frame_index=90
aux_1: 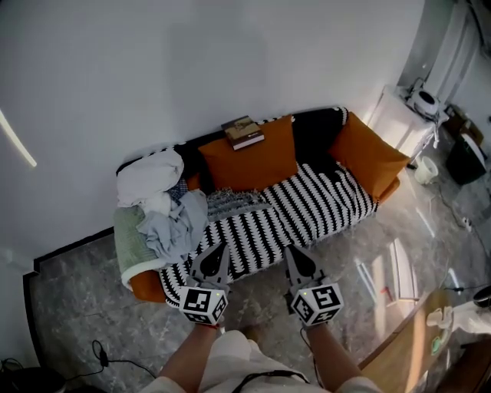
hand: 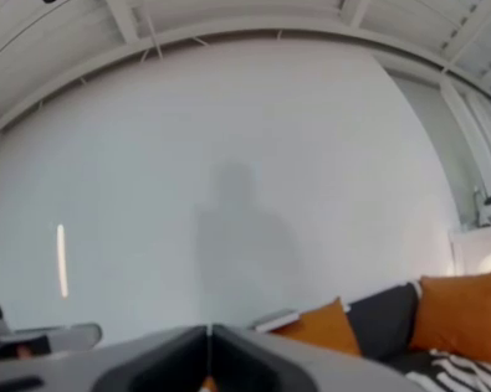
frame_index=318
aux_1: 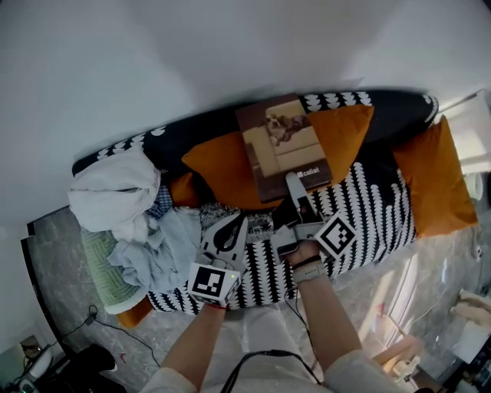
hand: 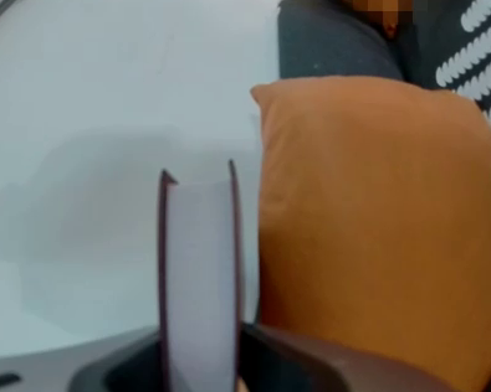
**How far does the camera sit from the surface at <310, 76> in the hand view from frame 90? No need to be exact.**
135 centimetres.

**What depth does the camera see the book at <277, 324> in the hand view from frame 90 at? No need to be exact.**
55 centimetres.

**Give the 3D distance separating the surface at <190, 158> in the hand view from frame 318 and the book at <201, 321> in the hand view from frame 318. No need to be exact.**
35 centimetres.

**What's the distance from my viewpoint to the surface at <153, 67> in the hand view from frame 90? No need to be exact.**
131 centimetres.

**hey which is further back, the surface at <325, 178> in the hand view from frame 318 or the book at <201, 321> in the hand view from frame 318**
The surface at <325, 178> in the hand view from frame 318.

